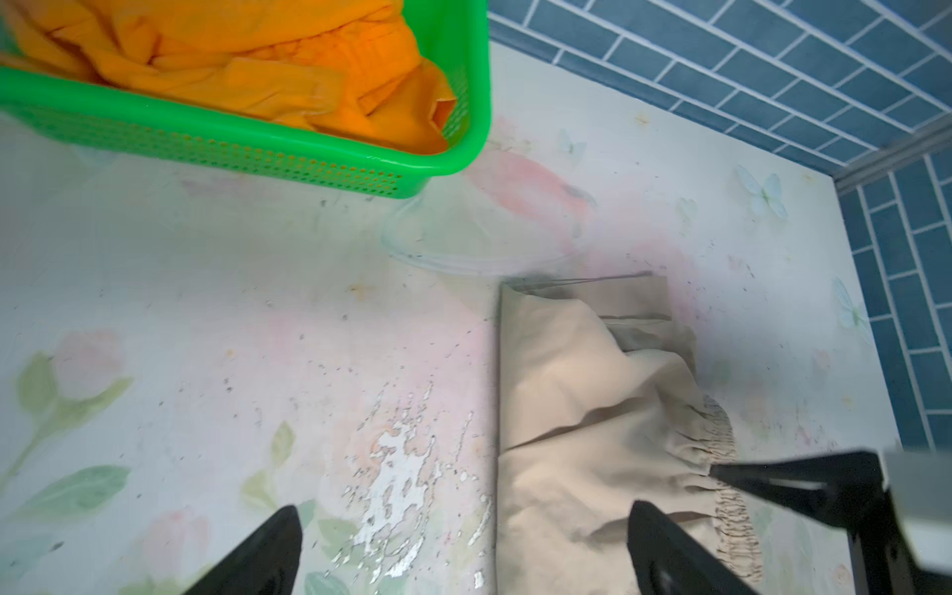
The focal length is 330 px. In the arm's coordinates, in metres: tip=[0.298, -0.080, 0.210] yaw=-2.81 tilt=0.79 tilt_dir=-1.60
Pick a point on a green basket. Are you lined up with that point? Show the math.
Green basket: pixel (71, 110)
Spot straight below the gripper: (377, 450)
Gap right in the image ≈ -0.182 m
Gap up in the image ≈ 0.178 m
Image right, in the arm's axes = (cos(yaw), sin(yaw)) = (cos(-2.81), sin(-2.81)) = (-0.946, -0.326)
Image up, in the arm's axes = (-sin(yaw), cos(yaw)) = (0.326, -0.946)
Move = gap right · image right + gap up · image up = -0.182 · (-0.946, -0.326) + 0.178 · (0.326, -0.946) = (0.230, -0.109) m
Target = tip + move = (0.298, -0.080) + (0.230, -0.109) = (0.528, -0.189) m
Length of the move = √(0.230² + (-0.109)²) = 0.255 m
Lined up (within 0.02 m)? 0.255 ≥ 0.02, so no
